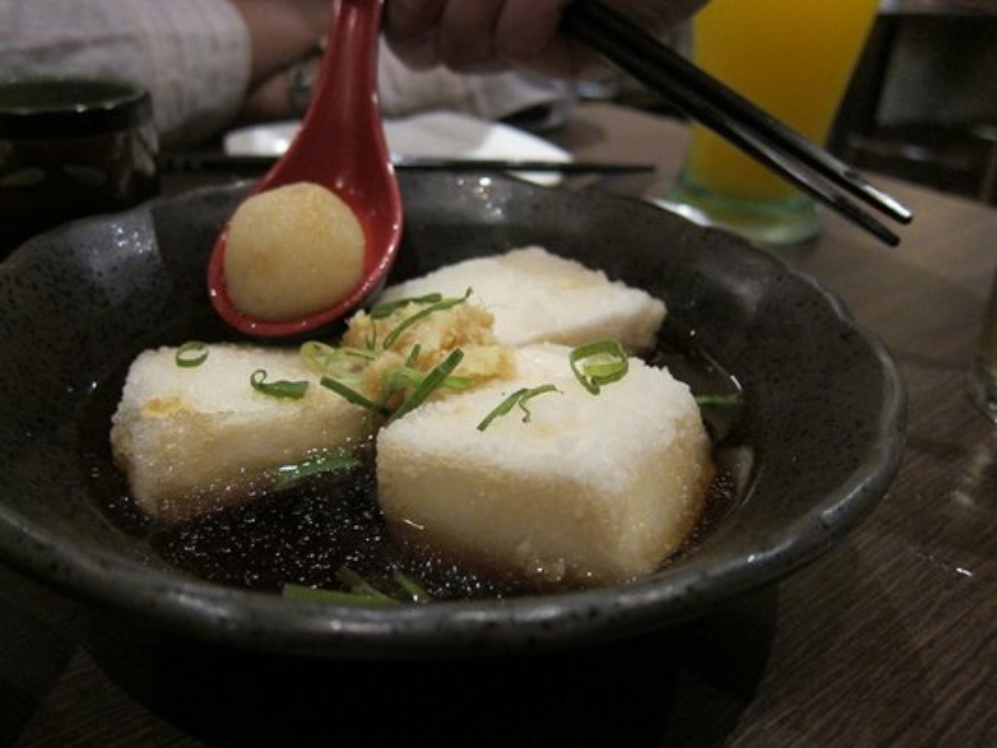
hey which is further back, the white saucer or the spot at [930, 610]
A: the white saucer
B: the spot at [930, 610]
A

Looking at this photo, what's the depth of the spot at [664, 79]?
A: 25.6 centimeters
B: 38.3 centimeters
B

Determine the distance from the white saucer @ [421, 143] to the spot at [223, 481].
A: 17.8 centimeters
B: 42.1 centimeters
C: 27.4 centimeters
C

Tell me the distance from the viewpoint to the spot at [223, 481].
A: 67.2 centimeters
B: 31.2 centimeters
B

Check whether the distance from the camera to the spot at [831, 313] is below 40 centimeters.
A: Yes
B: No
A

